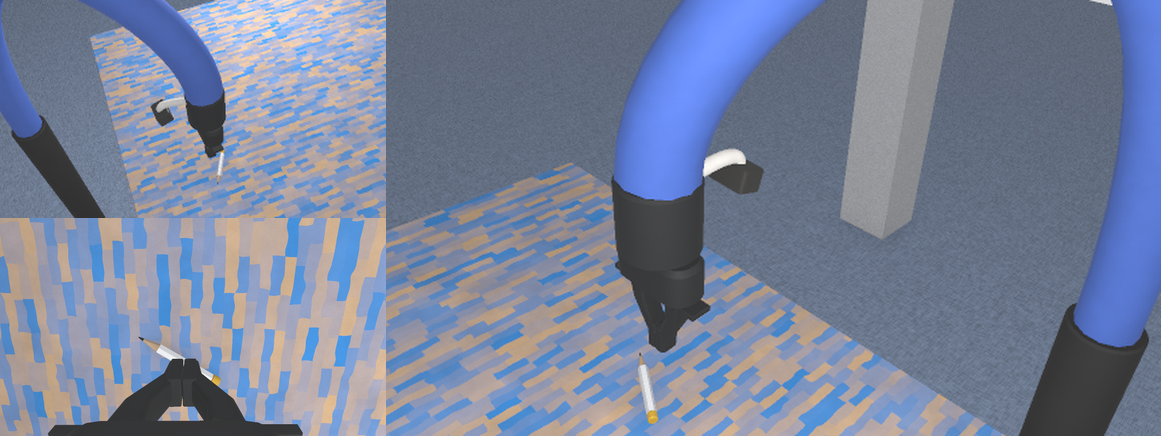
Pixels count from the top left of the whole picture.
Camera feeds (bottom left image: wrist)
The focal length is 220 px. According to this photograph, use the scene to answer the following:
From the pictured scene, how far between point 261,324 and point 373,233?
0.387 ft

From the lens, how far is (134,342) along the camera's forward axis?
0.731ft

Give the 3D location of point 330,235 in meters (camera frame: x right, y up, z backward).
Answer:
(0.116, 0.078, -0.188)

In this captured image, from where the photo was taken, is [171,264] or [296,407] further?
[296,407]

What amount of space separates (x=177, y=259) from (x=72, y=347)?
13.9 centimetres

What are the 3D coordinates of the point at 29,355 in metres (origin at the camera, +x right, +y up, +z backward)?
(-0.171, -0.030, -0.232)

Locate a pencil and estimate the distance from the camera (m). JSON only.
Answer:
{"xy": [174, 355], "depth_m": 0.216}

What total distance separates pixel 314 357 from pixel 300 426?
0.08 m

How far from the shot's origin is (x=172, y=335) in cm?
21.9

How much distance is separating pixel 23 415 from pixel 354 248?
378 millimetres

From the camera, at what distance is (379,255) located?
19.0 cm

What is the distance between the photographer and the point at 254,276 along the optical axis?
0.20m

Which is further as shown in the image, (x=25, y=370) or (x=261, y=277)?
(x=25, y=370)

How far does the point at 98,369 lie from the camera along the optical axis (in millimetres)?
233

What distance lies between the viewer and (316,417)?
0.781 ft

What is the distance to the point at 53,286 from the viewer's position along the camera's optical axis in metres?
0.21

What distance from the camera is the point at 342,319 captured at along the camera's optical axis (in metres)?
0.21
